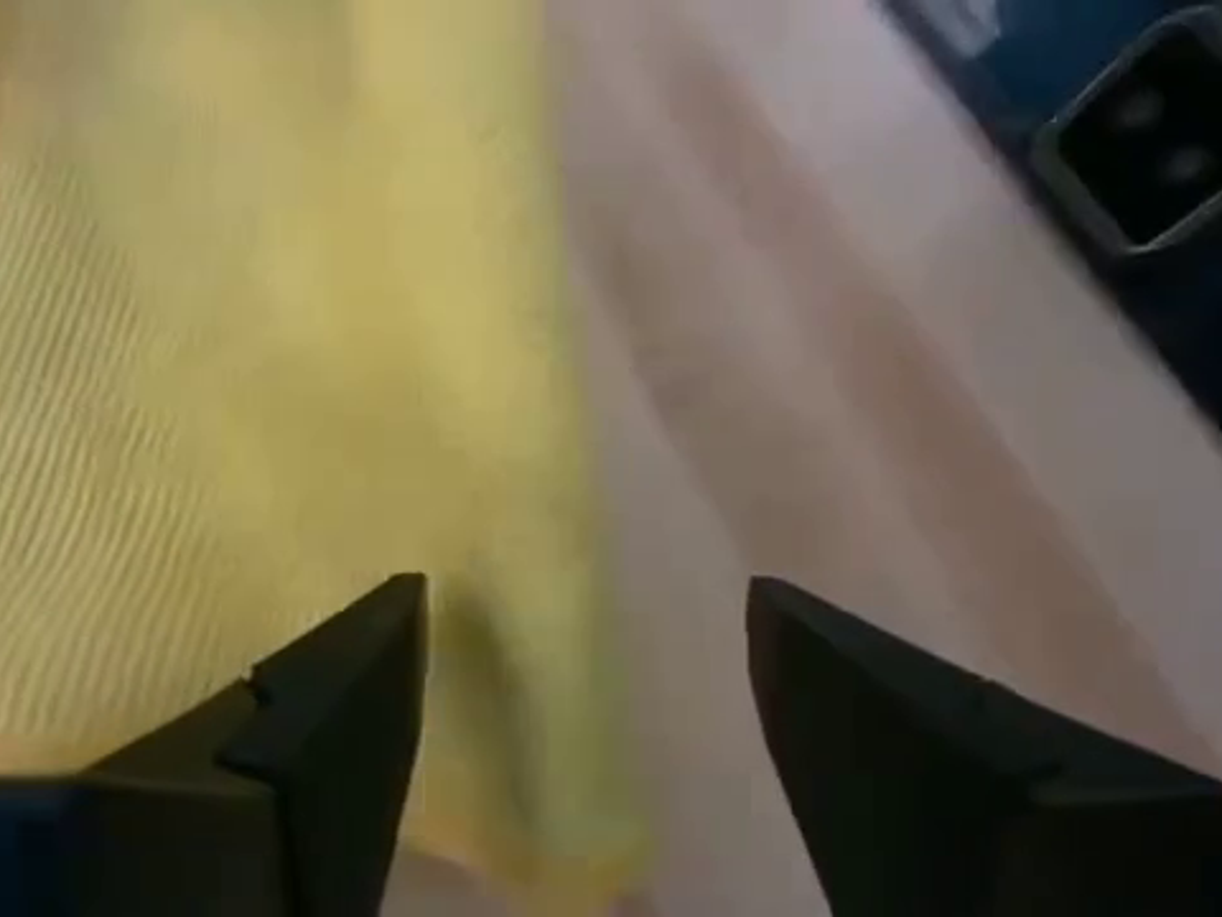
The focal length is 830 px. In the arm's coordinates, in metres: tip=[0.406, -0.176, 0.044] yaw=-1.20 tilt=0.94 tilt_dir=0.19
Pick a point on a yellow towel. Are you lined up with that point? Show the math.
Yellow towel: pixel (136, 380)
Spot straight below the gripper: (538, 676)
Gap right in the picture ~ -0.071 m
Gap up in the picture ~ 0.045 m
Picture right, in the arm's axes = (cos(yaw), sin(yaw)) = (cos(-1.20), sin(-1.20)) = (0.362, -0.932)
Picture up, in the arm's axes = (-sin(yaw), cos(yaw)) = (0.932, 0.362)
Move = gap right * picture right + gap up * picture up = -0.071 * (0.362, -0.932) + 0.045 * (0.932, 0.362) = (0.016, 0.082) m
Target = tip + move = (0.406, -0.176) + (0.016, 0.082) = (0.422, -0.094) m
Distance to move = sqrt(0.016**2 + 0.082**2) = 0.084 m
Lined up (within 0.02 m)? 0.084 >= 0.02, so no
